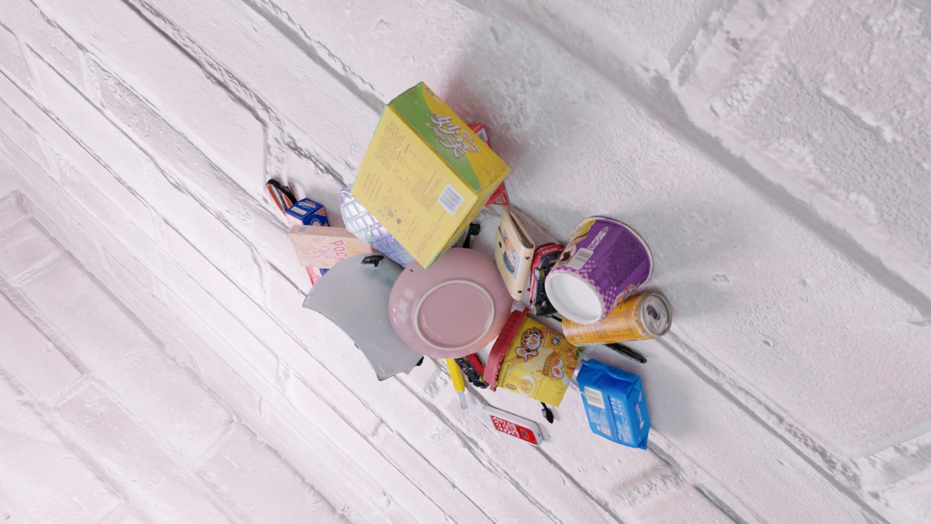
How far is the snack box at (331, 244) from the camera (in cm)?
122.3
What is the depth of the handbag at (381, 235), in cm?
106.0
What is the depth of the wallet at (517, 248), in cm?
92.7
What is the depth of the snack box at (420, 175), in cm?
86.4
